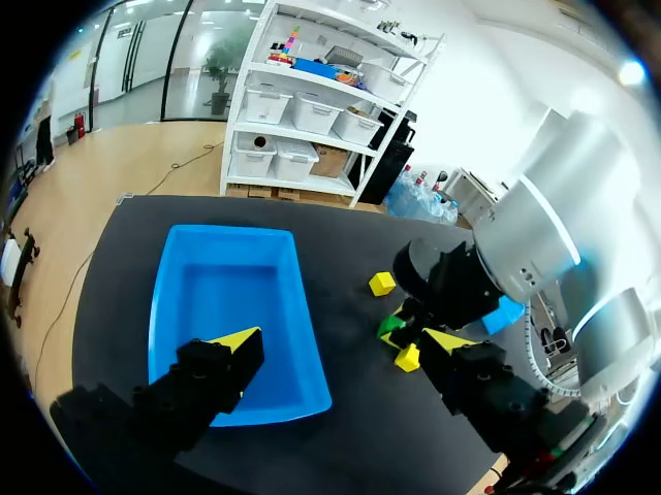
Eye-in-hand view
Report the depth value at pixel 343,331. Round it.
0.30m, roughly.
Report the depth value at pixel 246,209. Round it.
0.38m, roughly.
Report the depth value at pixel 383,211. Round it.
2.05m, roughly.
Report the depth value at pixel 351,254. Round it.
0.42m, roughly.
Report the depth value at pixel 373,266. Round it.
0.42m, roughly.
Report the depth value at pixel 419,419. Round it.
0.24m, roughly.
